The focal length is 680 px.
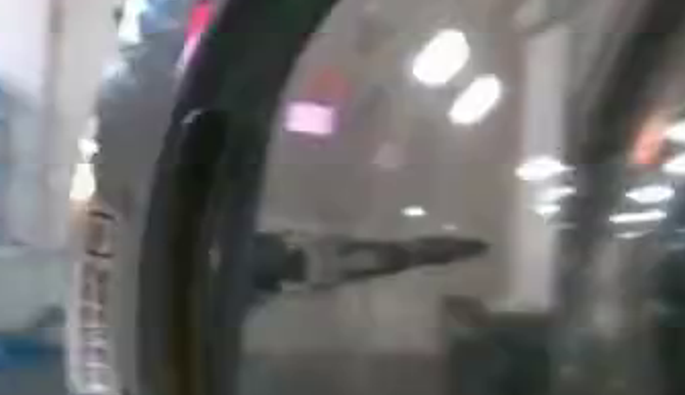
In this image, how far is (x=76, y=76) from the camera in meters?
3.452

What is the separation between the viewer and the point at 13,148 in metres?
3.350

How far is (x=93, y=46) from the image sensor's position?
11.430 ft

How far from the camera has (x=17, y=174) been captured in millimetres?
3343

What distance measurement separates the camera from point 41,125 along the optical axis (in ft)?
11.130

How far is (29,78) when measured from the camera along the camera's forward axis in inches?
133.90
